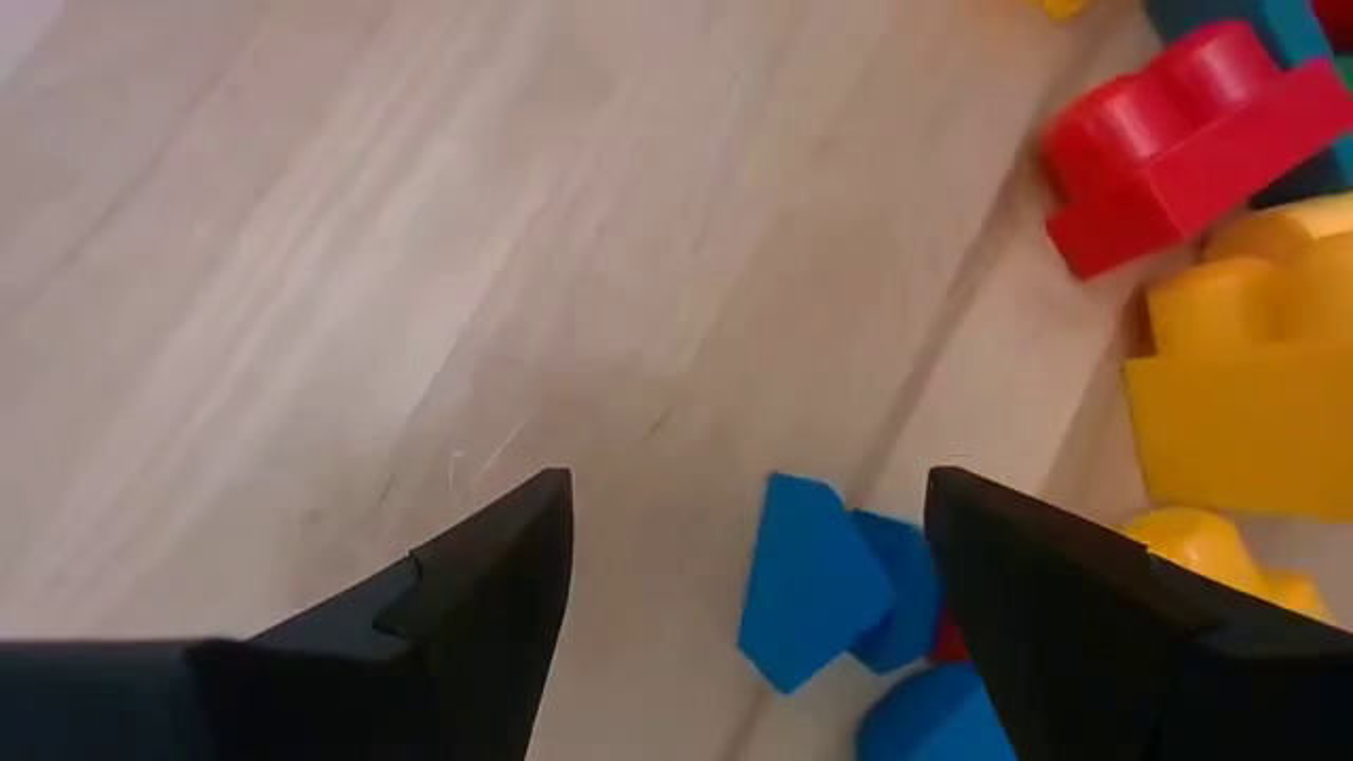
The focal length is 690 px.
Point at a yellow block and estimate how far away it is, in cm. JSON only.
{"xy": [1242, 387], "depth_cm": 15.1}
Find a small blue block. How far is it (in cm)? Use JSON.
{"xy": [933, 721], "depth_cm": 14.3}
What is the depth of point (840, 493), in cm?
15.9
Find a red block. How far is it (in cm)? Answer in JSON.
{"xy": [1176, 140], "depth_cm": 15.3}
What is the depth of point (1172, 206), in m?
0.149
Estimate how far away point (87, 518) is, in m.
0.124
